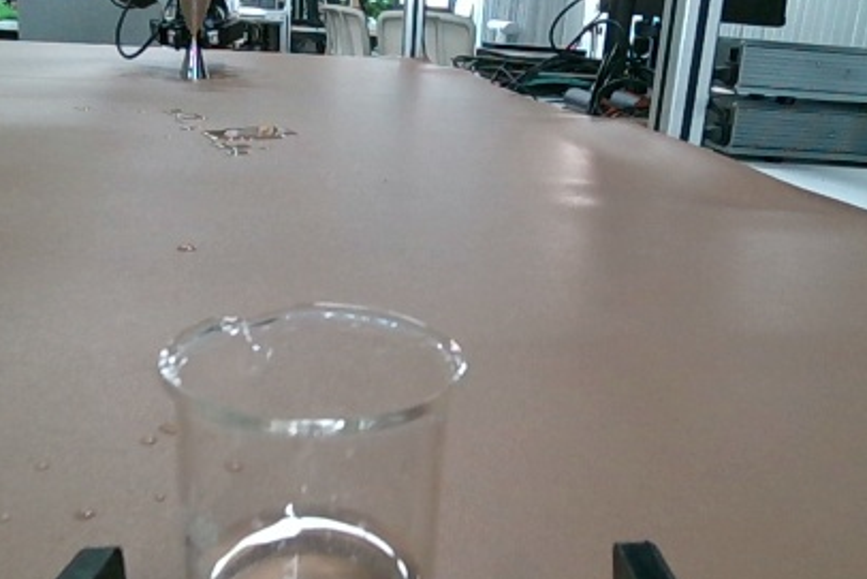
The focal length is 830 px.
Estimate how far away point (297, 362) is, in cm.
16.7
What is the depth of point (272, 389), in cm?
16.3
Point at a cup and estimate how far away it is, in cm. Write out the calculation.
Pixel: (344, 565)
Edges: (185, 537), (434, 517)
Size in the image = √((434 − 185)² + (537 − 517)²) = 250 px
True size ≈ 5.0 cm
Depth = focal length × true size ÷ size in the image = 830 × 5.0 ÷ 250 = 16.6 cm
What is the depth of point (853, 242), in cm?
49.9
